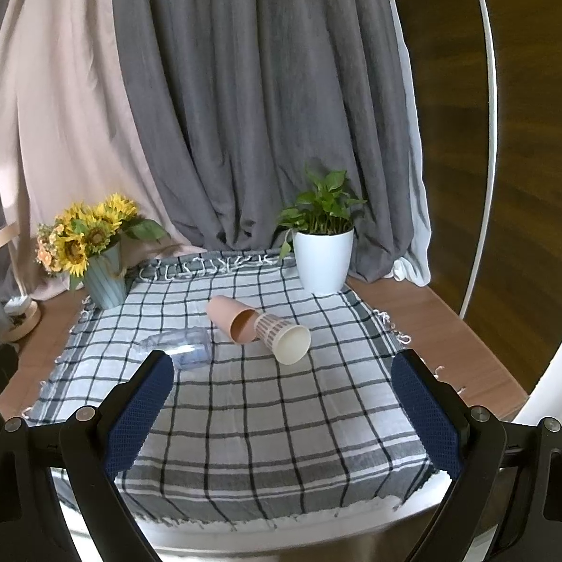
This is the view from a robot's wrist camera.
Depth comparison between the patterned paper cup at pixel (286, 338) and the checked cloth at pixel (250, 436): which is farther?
The patterned paper cup.
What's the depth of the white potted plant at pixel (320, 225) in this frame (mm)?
Around 627 millimeters.
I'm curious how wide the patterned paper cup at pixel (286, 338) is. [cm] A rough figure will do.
Around 6 centimeters.
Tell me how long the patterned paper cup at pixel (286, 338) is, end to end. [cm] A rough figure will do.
Around 10 centimeters.
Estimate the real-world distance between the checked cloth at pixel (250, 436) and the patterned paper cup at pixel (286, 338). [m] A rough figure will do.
Around 0.17 meters.
